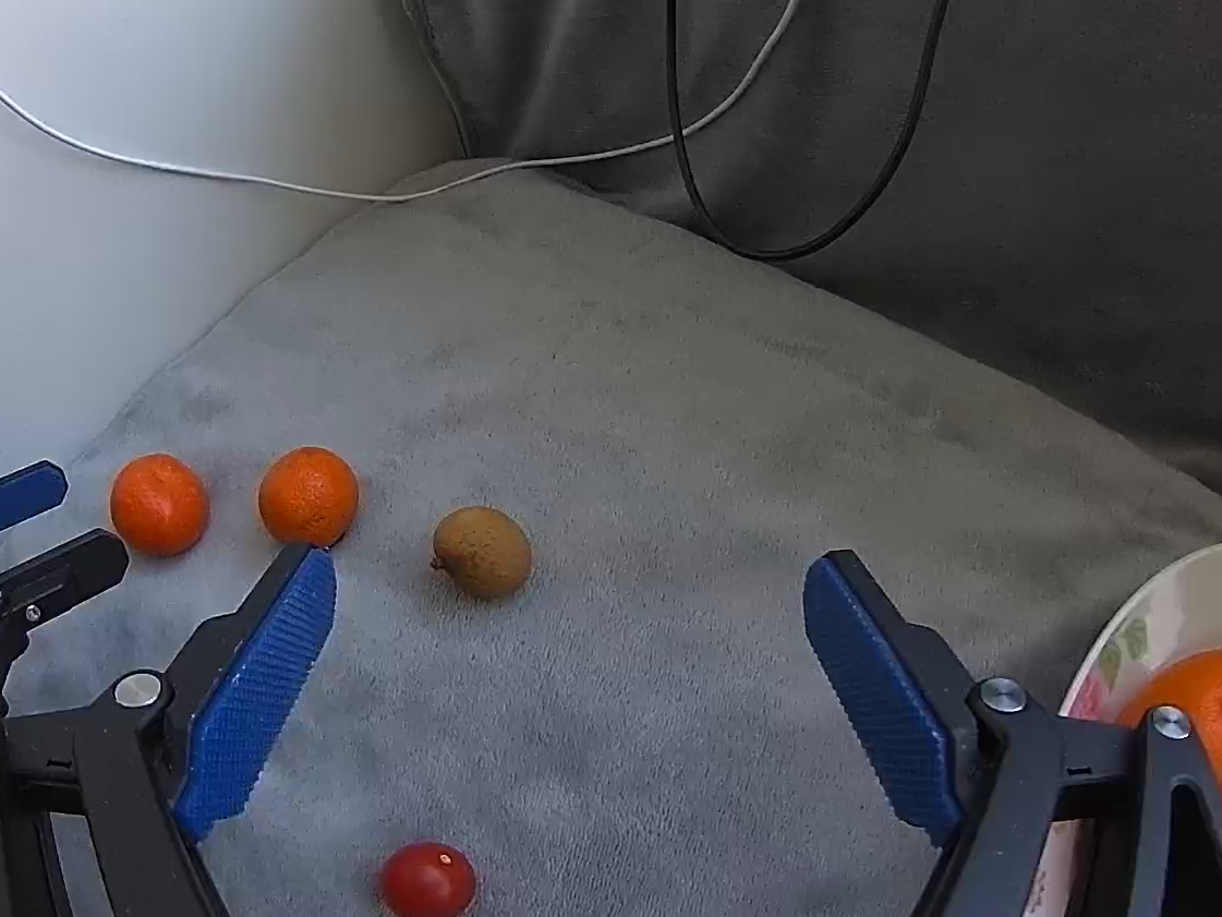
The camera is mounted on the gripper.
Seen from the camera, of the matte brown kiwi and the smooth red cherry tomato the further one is the matte brown kiwi.
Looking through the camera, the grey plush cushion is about 21.1 centimeters away.
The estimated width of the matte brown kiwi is 3.1 centimeters.
